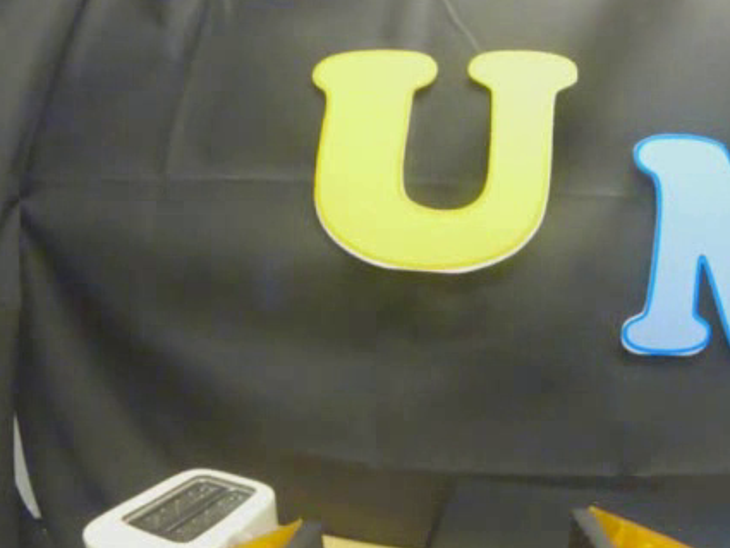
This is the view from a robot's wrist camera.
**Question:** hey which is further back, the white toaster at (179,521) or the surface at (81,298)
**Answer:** surface at (81,298)

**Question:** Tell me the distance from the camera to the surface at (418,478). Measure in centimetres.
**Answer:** 69.8

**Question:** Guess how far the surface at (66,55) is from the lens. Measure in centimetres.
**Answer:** 84.7

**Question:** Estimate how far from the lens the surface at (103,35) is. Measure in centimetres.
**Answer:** 83.3

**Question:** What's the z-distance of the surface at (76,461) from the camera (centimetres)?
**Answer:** 83.6

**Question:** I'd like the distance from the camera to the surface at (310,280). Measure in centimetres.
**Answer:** 72.1

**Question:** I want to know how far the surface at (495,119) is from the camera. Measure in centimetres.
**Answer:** 66.3

